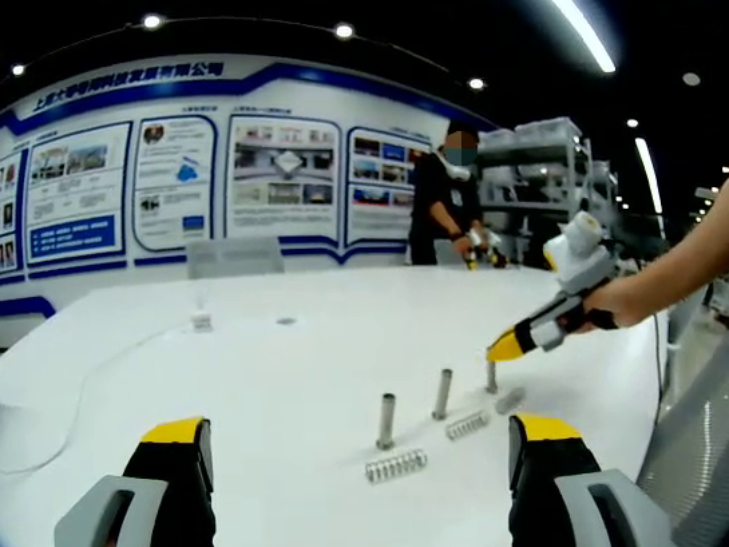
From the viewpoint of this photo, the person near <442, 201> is 156 cm away.
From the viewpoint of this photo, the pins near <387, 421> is 22 cm away.
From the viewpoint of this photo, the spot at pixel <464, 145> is 146 cm away.
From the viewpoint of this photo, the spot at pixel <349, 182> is 241 cm away.
